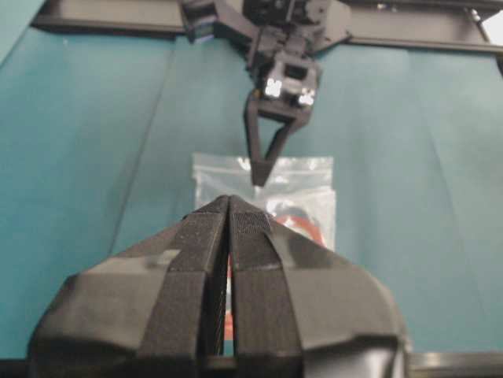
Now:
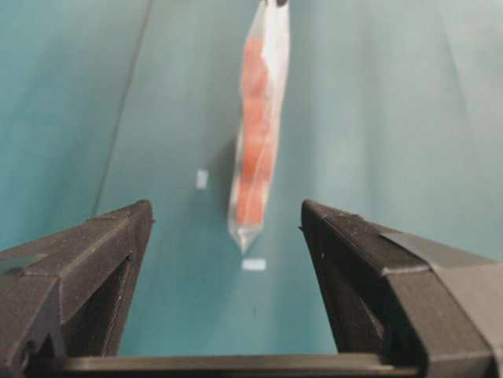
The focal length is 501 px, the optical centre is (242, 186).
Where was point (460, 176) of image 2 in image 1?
[448, 267]
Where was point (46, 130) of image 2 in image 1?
[50, 214]
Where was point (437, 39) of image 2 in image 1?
[422, 136]
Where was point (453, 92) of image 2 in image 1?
[438, 186]
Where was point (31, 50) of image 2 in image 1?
[42, 139]
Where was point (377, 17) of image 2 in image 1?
[366, 116]
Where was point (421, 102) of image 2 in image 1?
[408, 195]
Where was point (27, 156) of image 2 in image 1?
[30, 239]
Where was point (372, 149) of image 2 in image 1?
[362, 239]
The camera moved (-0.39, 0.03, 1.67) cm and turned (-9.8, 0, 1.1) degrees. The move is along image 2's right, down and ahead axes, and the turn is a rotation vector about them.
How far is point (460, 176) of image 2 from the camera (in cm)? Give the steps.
In image 1: (448, 267)
Lens distortion: small
With the camera's turn undone = (448, 267) rotated by (9.8, 0, -1.1) degrees = (446, 177)
Disparity in x = 446 - 460 = -14 px
Pixels from centre = 446 - 242 = 204 px
Depth = (focal length * move right - pixels from centre * move ahead) / disparity = (501 * (-0.39) - 204 * 1.67) / (-14) = (-195.39 - 340.68) / (-14) = -536.07 / (-14) = 38.3 cm
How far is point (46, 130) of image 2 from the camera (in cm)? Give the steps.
In image 1: (50, 214)
Lens distortion: small
With the camera's turn undone = (50, 214) rotated by (9.8, 0, -1.1) degrees = (49, 132)
Disparity in x = 49 - 46 = 3 px, too small to triangulate
Estimated depth: about 39.1 cm
